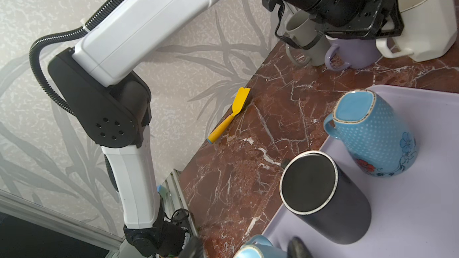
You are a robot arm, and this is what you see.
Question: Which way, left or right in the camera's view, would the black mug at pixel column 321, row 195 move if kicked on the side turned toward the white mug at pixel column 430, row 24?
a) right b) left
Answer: b)

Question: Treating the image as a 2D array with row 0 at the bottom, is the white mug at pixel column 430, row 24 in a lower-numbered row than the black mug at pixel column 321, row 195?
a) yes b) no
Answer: b)

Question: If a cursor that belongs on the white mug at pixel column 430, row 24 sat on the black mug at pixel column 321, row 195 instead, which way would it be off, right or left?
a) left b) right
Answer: a)

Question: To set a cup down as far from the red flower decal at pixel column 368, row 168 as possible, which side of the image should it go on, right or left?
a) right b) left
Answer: b)

